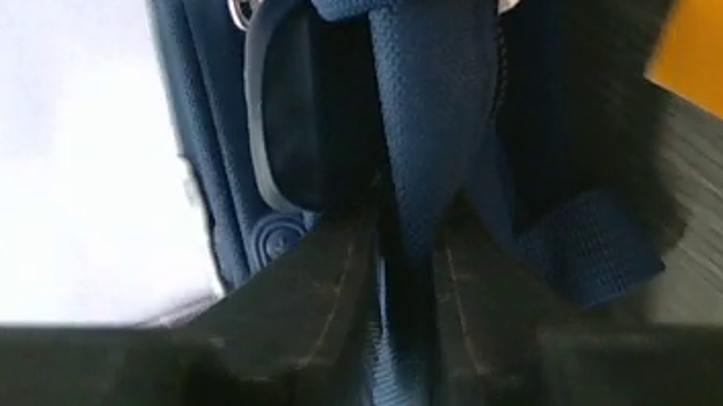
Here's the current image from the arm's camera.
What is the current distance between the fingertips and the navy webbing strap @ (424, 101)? 0.038 m
